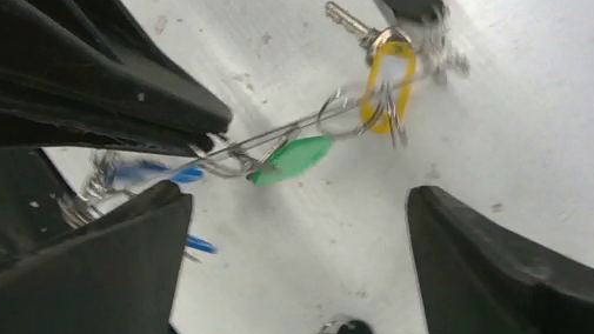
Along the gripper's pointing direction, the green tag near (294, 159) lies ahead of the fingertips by 87 millimetres.
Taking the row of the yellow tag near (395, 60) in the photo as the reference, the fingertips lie below it.
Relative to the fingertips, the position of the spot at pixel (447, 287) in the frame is lower.
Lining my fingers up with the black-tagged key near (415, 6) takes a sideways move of 60 millimetres right.
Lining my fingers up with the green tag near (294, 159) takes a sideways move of 4 millimetres left.
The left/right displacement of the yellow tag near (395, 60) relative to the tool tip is 50 millimetres right.
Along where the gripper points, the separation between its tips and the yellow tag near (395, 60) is 120 millimetres.
